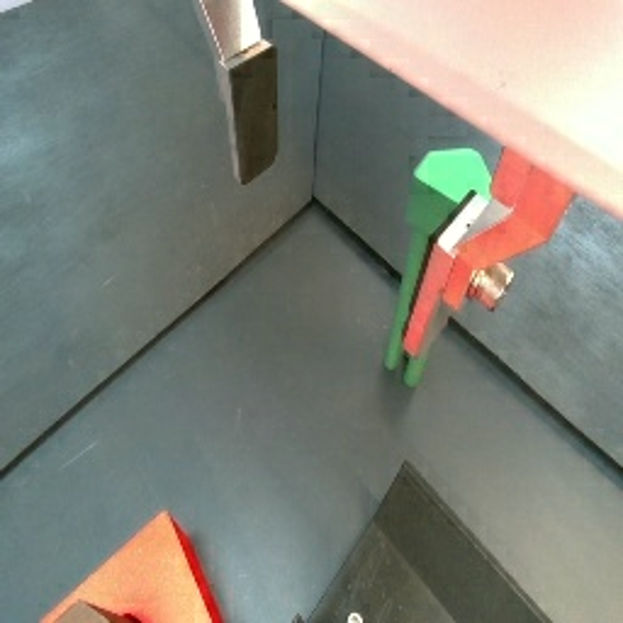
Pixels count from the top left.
Q: Tell me how much more distant the surface at (302, 169) is than the surface at (64, 171). Give it in cm.
A: Approximately 11 cm.
Q: Please report the distance between the lens and the surface at (32, 405). Give it in cm.
A: Looks like 29 cm.
Q: Can you measure the surface at (208, 361) to the surface at (302, 169)? Give it in cm.
A: Somewhere around 18 cm.
Q: Is the surface at (178, 495) nearer the camera than the surface at (142, 307) is?
A: Yes
